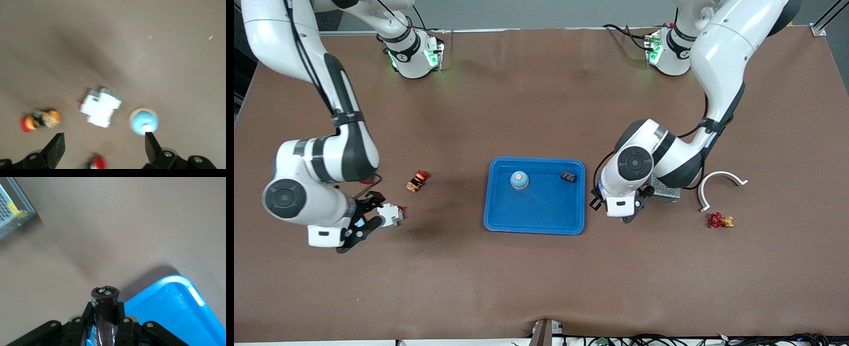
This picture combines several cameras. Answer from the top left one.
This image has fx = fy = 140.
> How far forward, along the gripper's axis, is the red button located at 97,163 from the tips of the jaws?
163mm.
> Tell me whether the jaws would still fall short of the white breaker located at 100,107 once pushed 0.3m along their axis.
no
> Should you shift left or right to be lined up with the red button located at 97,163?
The answer is left.
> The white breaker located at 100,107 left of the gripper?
yes
